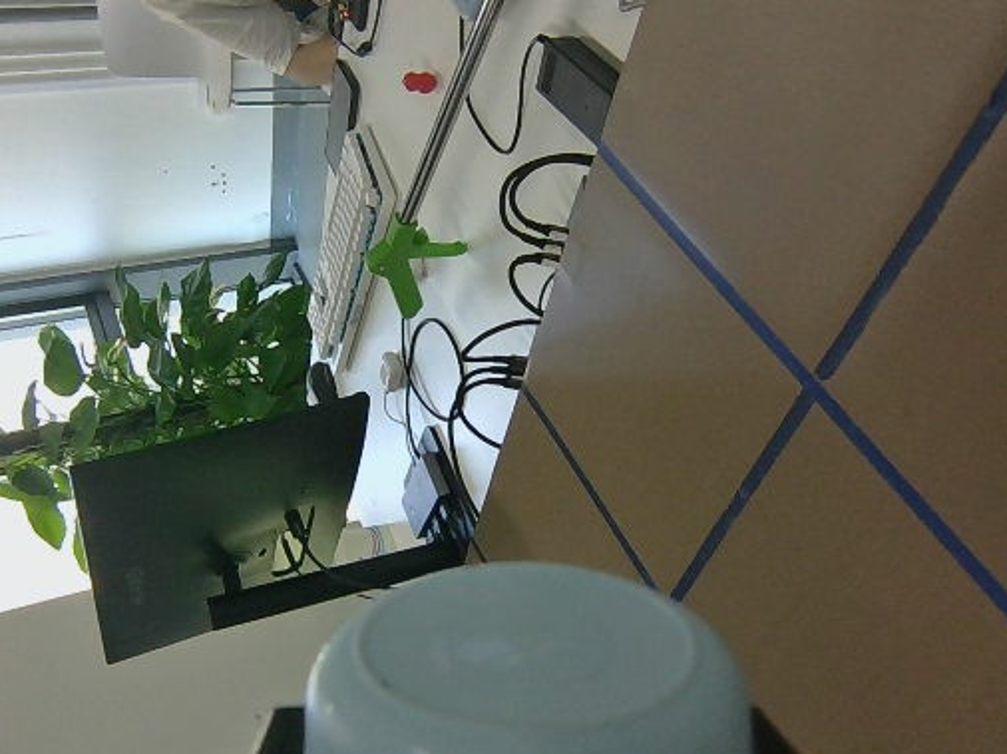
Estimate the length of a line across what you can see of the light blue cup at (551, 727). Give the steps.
Physical span ≈ 5.7 cm
Edges: (305, 727), (749, 727)
Span in the image = 749 - 305 = 444 px
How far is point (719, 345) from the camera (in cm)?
57.8
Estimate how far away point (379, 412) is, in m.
1.401
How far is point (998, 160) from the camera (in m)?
0.392
